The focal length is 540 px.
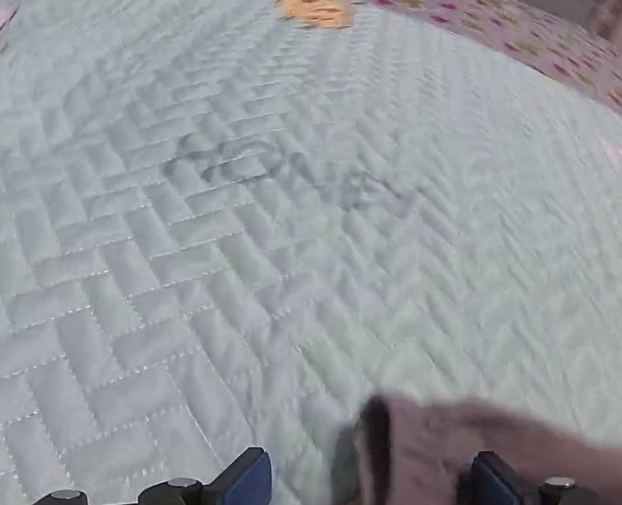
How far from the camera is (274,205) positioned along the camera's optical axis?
243 mm

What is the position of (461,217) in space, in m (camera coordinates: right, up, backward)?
(0.080, 0.020, -0.279)

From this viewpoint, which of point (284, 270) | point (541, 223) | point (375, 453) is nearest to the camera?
point (375, 453)

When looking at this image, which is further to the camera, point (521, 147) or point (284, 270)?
point (521, 147)

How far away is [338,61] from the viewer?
0.398m

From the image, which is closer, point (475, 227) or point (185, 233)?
point (185, 233)

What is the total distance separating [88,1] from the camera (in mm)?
381

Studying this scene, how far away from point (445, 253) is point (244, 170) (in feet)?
0.342

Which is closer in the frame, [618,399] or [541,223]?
[618,399]

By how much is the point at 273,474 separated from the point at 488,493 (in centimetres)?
6.5

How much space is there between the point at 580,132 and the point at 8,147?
47.7cm

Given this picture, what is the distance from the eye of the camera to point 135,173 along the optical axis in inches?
9.27

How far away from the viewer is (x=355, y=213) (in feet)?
0.836

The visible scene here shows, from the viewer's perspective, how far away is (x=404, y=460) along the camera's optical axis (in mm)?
138

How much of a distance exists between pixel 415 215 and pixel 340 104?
10.8cm

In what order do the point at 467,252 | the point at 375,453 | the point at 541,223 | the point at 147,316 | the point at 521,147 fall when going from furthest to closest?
1. the point at 521,147
2. the point at 541,223
3. the point at 467,252
4. the point at 147,316
5. the point at 375,453

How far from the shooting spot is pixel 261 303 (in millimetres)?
197

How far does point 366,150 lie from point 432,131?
7.4 cm

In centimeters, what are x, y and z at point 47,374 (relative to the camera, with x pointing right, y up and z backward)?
(-8.5, -3.5, -15.2)

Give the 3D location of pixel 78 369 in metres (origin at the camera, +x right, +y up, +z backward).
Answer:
(-0.075, -0.035, -0.156)

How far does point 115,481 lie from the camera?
0.437ft

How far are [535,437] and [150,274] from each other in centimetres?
14.7

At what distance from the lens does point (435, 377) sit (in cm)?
19.1
